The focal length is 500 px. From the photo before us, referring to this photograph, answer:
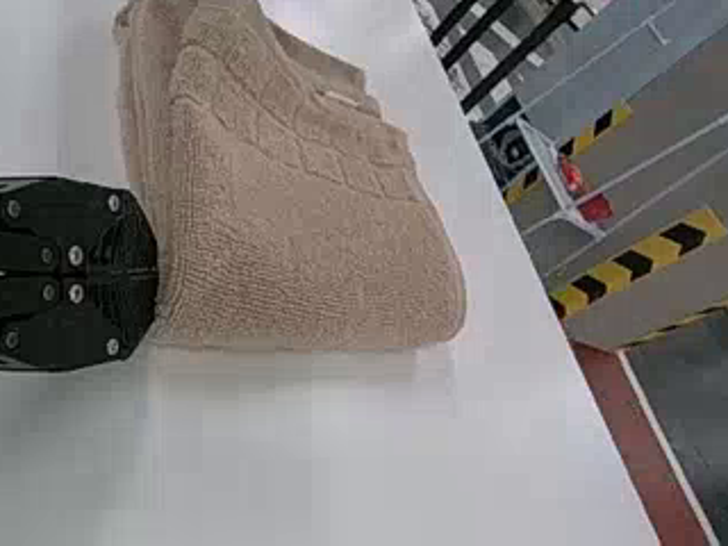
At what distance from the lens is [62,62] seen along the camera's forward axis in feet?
0.850

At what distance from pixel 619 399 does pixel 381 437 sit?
264.9 centimetres

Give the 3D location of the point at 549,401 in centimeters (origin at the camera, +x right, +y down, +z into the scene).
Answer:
(13.7, 9.6, 37.7)

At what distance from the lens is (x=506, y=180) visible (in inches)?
104.39

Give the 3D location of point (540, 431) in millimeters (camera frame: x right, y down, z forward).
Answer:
(121, 109, 350)

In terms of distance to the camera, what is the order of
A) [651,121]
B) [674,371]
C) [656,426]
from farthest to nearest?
[674,371] > [656,426] > [651,121]

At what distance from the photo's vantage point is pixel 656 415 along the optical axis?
8.943 ft

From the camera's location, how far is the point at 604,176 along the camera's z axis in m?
2.195

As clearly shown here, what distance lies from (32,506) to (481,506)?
0.717ft

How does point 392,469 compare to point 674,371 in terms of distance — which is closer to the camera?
point 392,469

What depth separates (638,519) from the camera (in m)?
0.363

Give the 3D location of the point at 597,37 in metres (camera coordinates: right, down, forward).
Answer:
(1.110, -1.128, 2.426)

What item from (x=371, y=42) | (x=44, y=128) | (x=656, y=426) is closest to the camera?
(x=44, y=128)

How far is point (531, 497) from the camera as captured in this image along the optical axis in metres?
0.306

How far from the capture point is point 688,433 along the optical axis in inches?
114.19

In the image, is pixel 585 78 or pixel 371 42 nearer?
pixel 371 42

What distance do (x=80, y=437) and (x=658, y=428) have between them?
120.10 inches

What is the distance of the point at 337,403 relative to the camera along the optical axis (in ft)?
0.830

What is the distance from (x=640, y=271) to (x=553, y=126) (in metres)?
0.853

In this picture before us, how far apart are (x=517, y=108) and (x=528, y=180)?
49.1cm

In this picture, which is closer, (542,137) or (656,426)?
(542,137)

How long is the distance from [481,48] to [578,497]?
512.8 centimetres

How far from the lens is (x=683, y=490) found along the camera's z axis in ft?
8.031
